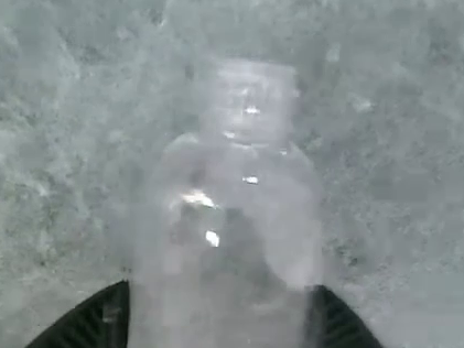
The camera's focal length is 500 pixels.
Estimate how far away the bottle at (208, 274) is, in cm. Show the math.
Real span ≈ 4.9 cm
Edges: (133, 267), (316, 285)
Span in the image = √((316 - 133)² + (285 - 267)²) = 184 px
Distance = focal length × real span / span in the image = 500 × 4.9 / 184 = 13.3 cm
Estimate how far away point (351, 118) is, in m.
0.123
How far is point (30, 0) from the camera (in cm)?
11.0
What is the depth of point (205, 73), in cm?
11.7
